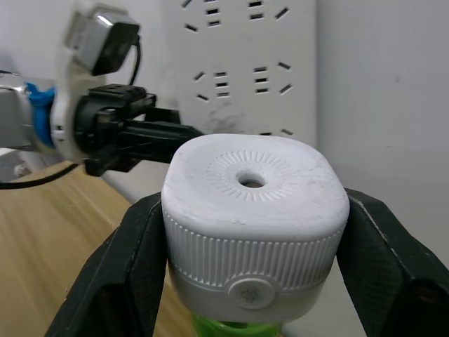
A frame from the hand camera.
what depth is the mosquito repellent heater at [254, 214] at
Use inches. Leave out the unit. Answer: 2.8
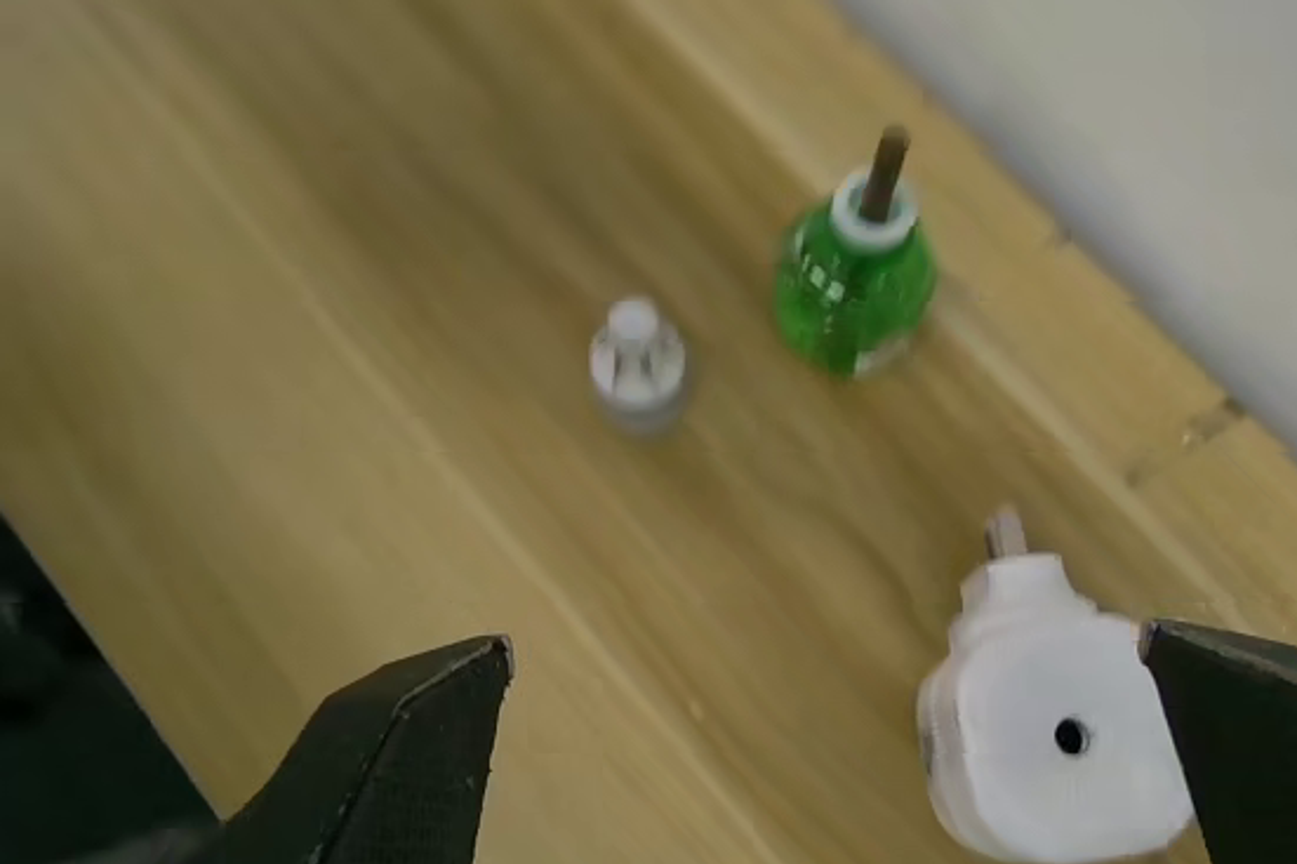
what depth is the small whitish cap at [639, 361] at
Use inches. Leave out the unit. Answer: 9.7
